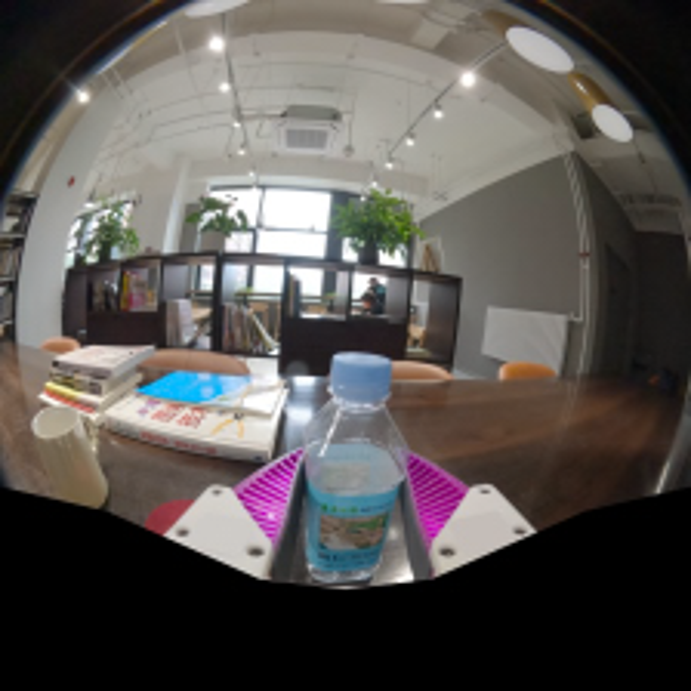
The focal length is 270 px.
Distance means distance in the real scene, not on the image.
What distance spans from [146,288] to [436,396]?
75.66 inches

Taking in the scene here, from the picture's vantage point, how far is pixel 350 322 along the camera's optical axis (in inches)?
60.27

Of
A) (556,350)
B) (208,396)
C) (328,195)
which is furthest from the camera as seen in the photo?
(328,195)

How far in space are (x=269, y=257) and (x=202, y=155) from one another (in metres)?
5.66

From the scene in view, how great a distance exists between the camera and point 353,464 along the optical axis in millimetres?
128

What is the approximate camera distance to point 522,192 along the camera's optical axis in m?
2.69

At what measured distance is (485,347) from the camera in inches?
146.27

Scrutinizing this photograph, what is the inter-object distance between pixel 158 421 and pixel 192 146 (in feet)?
21.13

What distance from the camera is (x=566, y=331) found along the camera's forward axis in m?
2.21

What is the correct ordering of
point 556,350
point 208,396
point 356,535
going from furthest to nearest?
point 556,350 → point 208,396 → point 356,535

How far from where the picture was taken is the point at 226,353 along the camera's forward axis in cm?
143.9

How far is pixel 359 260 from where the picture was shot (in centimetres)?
165.1

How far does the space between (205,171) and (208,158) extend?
0.34 metres

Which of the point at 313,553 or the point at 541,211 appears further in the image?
the point at 541,211

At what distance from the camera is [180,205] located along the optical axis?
479.3 cm

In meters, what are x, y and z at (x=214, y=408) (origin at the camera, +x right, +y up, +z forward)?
(-0.203, -0.098, 0.372)

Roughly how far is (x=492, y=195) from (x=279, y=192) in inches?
186.56

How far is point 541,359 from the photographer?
2.59 m

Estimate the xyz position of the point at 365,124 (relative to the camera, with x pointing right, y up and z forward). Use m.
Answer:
(0.333, 3.810, 3.487)

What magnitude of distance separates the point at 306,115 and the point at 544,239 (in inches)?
130.78

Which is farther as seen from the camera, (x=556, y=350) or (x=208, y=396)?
(x=556, y=350)

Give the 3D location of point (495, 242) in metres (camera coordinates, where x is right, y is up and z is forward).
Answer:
(2.278, 1.571, 3.465)
